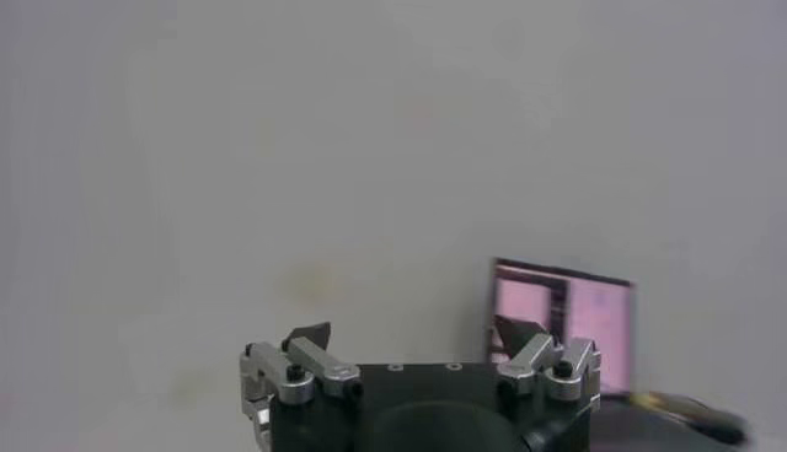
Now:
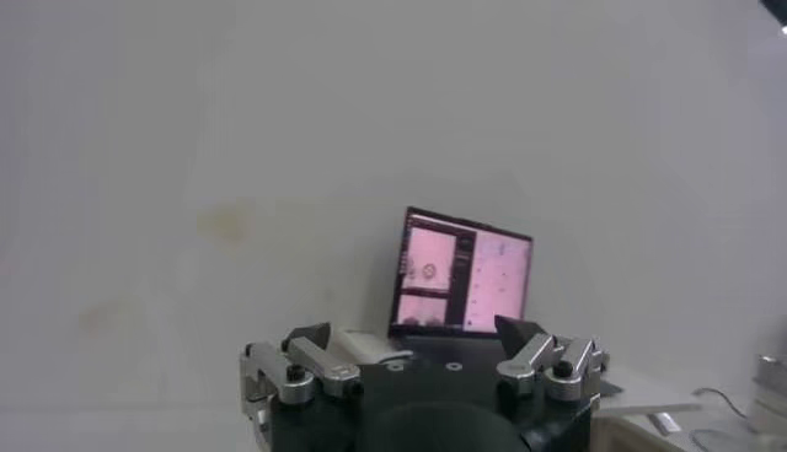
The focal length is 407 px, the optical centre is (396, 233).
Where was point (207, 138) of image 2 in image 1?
[291, 201]
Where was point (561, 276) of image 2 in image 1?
[668, 324]
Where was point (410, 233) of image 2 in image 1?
[498, 286]
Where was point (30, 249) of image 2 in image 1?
[135, 320]
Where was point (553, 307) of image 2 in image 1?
[663, 360]
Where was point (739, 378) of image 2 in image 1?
out of view
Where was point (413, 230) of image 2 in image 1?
[502, 282]
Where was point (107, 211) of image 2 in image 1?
[201, 279]
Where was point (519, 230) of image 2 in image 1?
[615, 276]
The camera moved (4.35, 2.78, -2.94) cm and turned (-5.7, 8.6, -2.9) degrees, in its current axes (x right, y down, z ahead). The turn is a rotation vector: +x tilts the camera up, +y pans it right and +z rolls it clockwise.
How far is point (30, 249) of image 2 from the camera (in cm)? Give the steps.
Match in image 1: (135, 320)
Lens distortion: small
Corrected for the turn = (135, 320) rotated by (5.7, -8.6, 2.9) degrees = (40, 270)
Shift in y = 270 − 249 = 21 px
Pixels from centre = 270 − 233 = 37 px
Depth = (focal length × move down − pixels from centre × move ahead) / shift = (407 × 2.78 − 37 × (-2.94)) / 21 = (1131.46 − (-108.78)) / 21 = 1240.24 / 21 = 59.1 cm
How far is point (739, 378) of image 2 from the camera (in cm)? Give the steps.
Match in image 1: out of view, so can't triangulate
Depth by eye ≈ 159.2 cm
